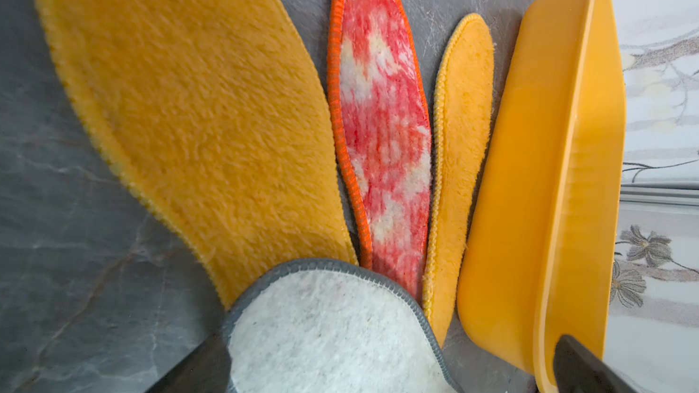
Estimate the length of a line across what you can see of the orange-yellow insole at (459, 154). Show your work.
Actual size ≈ 21.7 cm
Edges: (448, 328), (469, 15)
Apparent size = sqrt((469 - 448)^2 + (328 - 15)^2) = 314 px
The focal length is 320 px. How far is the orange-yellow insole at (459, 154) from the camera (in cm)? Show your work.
Distance from the camera = focal length * actual size / apparent size = 320 * 21.7 / 314 = 22.1 cm
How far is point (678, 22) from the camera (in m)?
0.46
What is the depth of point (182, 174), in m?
0.10
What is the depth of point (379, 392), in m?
0.16
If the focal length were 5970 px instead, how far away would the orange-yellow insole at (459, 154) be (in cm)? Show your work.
Distance from the camera = focal length * actual size / apparent size = 5970 * 21.7 / 314 = 412.6 cm
